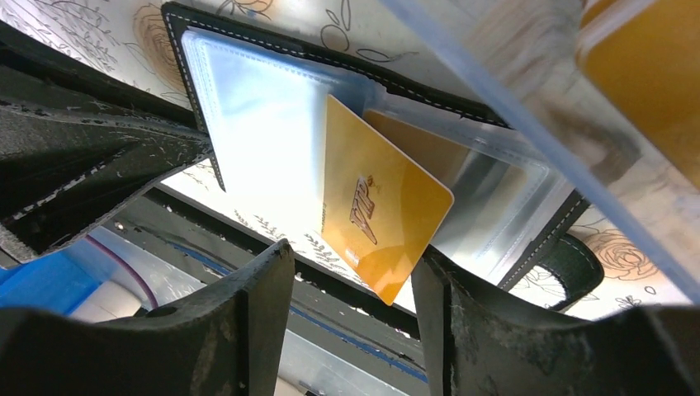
Prompt: The gold VIP credit card located at x=375, y=214 is how far from the camera?
Response: About 132 millimeters

Prompt: Estimate how far the gold VIP credit card located at x=375, y=214 sits to the left or right of the gripper tips.
Response: Right: 9 millimeters

